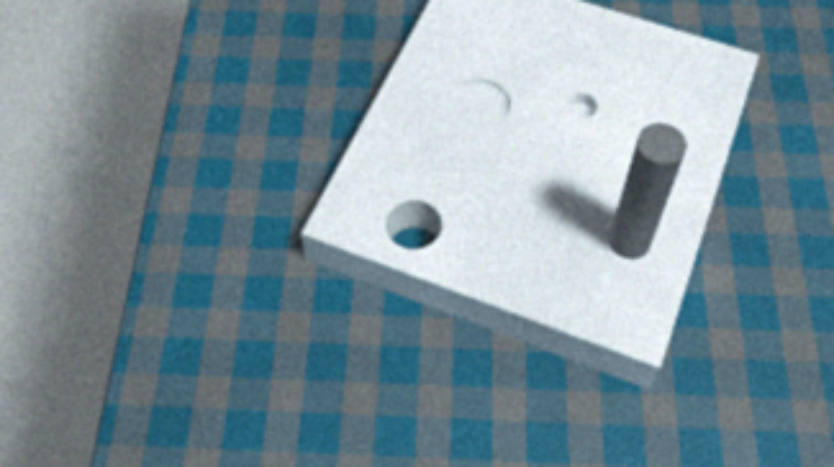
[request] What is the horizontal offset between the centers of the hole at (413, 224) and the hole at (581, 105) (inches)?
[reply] 3
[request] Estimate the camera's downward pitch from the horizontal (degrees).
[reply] 60
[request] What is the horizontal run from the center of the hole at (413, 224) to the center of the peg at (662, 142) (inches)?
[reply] 3
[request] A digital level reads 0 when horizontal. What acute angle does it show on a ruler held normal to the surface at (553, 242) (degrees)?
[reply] 90
